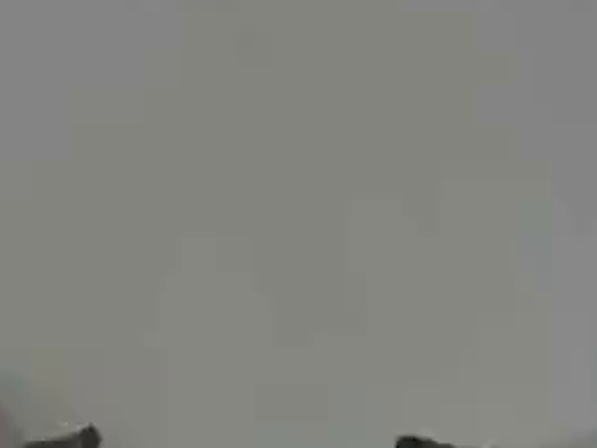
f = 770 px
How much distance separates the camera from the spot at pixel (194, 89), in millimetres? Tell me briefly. The camera is separated from the spot at pixel (194, 89) by 558 millimetres.
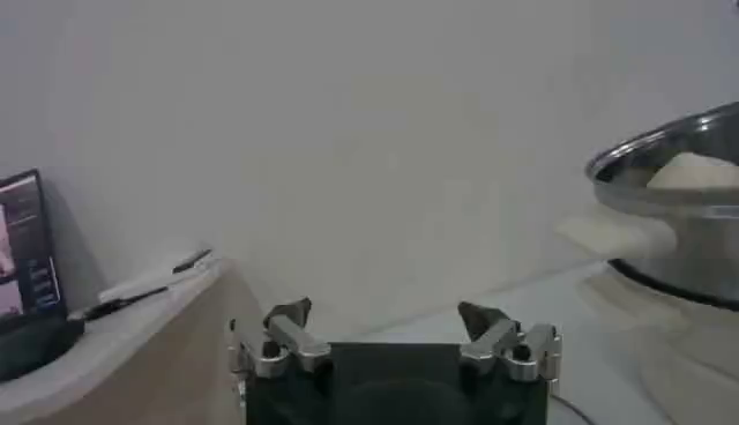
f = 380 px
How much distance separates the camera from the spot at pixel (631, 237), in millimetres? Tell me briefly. The camera is separated from the spot at pixel (631, 237) by 245 millimetres.
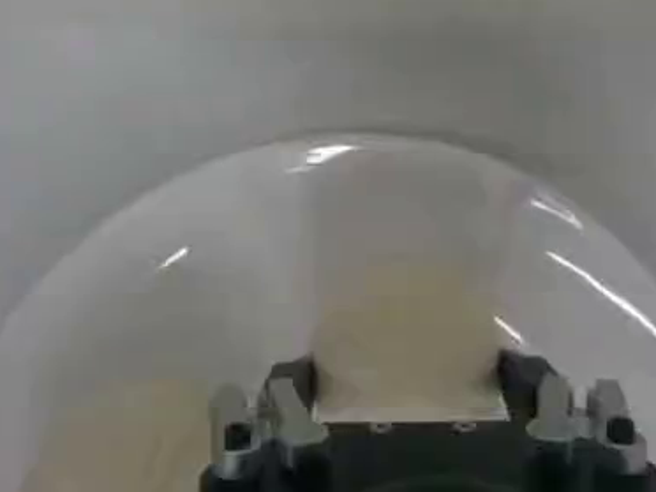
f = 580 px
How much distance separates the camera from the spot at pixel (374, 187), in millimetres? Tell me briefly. The camera is separated from the spot at pixel (374, 187) by 225 millimetres.
